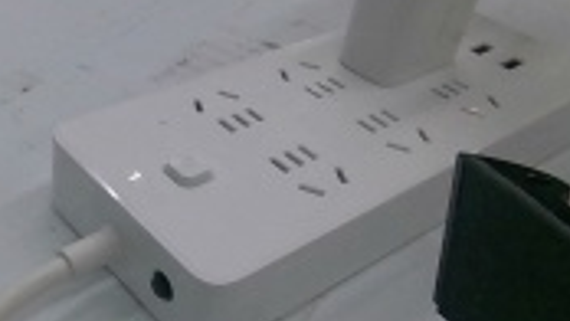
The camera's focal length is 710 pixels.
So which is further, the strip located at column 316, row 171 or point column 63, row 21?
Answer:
Point column 63, row 21.
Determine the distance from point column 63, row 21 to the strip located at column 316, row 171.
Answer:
7.2 inches.
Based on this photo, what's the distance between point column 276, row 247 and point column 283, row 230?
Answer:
0.3 inches.
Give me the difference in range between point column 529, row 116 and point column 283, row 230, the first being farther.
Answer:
3.0 inches.
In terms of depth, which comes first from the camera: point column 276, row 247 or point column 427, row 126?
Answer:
Point column 276, row 247.
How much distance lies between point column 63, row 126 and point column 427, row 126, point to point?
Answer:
5.0 inches.
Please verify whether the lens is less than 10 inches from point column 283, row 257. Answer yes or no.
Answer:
Yes.
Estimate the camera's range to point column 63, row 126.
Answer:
8.8 inches.
